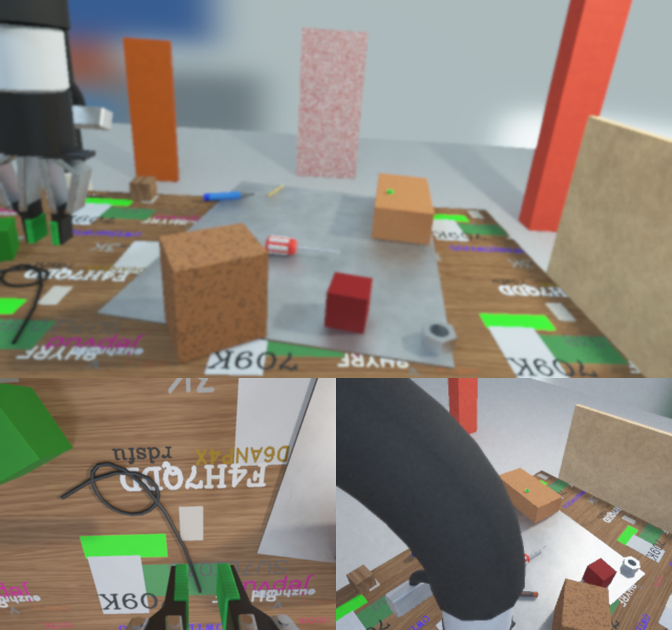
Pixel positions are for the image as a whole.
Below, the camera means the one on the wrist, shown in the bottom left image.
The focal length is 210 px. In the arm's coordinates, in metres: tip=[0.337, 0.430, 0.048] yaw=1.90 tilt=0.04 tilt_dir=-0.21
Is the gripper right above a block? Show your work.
Block: at (26, 433)
Where the gripper would land: (197, 523)
Error right in the picture ≈ -0.103 m
Error up in the picture ≈ 0.082 m
Picture right, in the arm's axes = (cos(yaw), sin(yaw)) = (cos(1.90), sin(1.90)) = (-0.323, 0.946)
Picture up, in the arm's axes = (-sin(yaw), cos(yaw)) = (-0.946, -0.323)
Move = error right × picture right + error up × picture up = -0.103 × (-0.323, 0.946) + 0.082 × (-0.946, -0.323) = (-0.044, -0.124) m
New position = tip + move = (0.337, 0.430) + (-0.044, -0.124) = (0.293, 0.306) m
Distance to move = √((-0.044)² + (-0.124)²) = 0.132 m
Lined up (within 0.02 m)? 0.132 ≥ 0.02, so no
